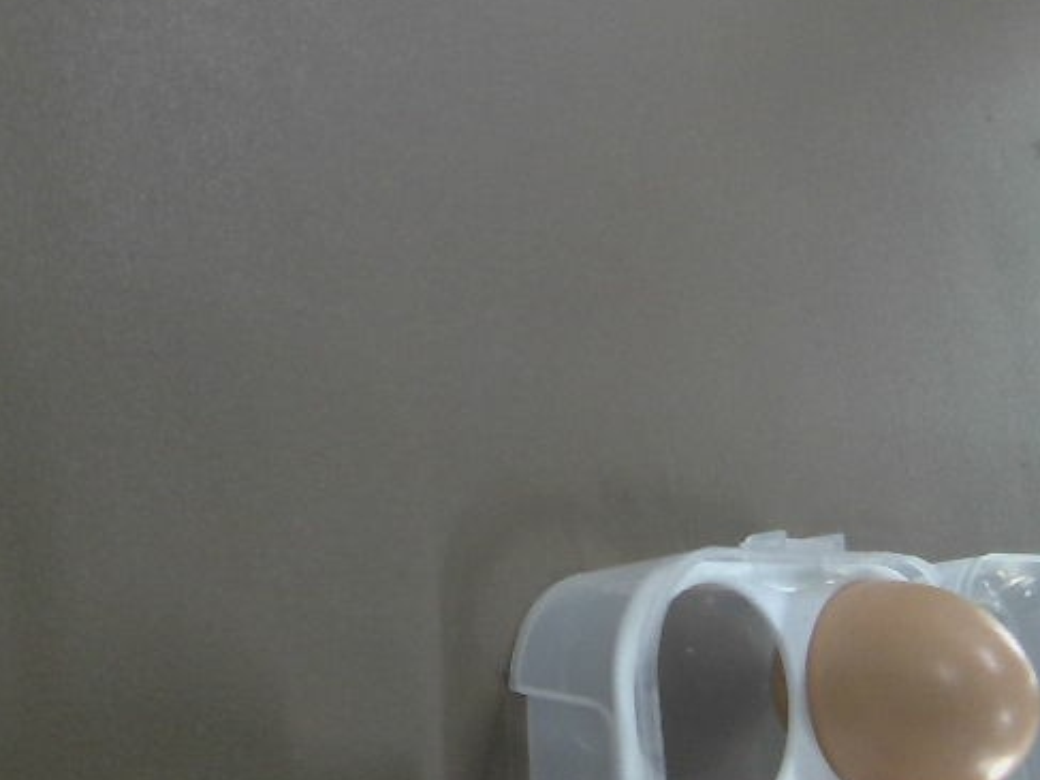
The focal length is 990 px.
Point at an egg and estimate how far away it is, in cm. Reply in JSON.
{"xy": [925, 693], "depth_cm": 18.0}
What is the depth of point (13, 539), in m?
0.143
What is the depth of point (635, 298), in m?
0.235
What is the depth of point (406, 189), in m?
0.201
